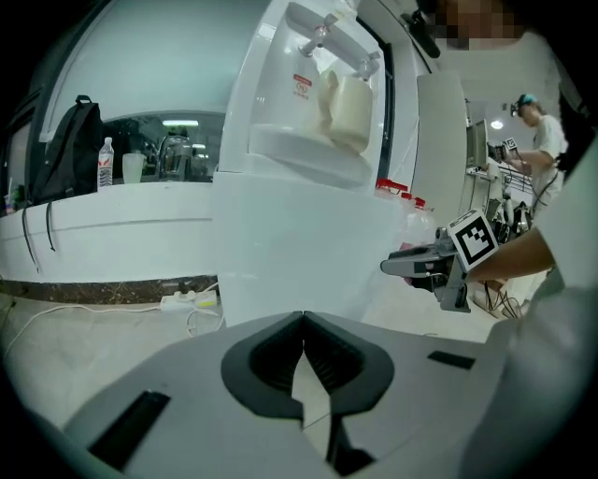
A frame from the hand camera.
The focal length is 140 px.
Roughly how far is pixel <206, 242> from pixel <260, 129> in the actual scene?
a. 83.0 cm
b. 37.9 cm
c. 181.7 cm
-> b. 37.9 cm
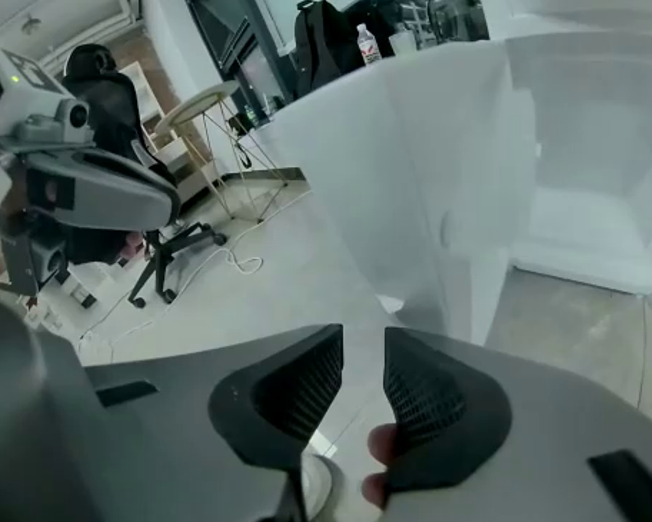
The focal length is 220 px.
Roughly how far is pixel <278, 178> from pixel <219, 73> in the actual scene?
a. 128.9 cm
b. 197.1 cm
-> a. 128.9 cm
